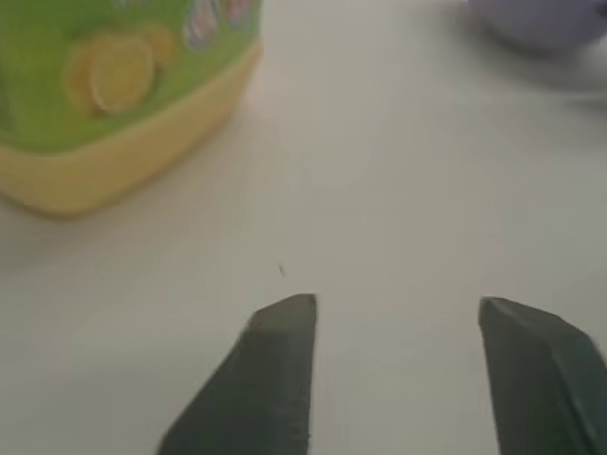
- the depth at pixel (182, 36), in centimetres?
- approx. 22.1 centimetres
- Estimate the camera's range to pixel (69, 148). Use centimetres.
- approx. 21.2 centimetres
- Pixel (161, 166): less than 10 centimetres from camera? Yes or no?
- no
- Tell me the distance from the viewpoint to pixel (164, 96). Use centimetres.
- approx. 23.1 centimetres
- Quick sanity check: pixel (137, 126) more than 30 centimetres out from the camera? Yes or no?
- no
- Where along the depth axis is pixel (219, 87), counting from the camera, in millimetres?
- approx. 258 millimetres
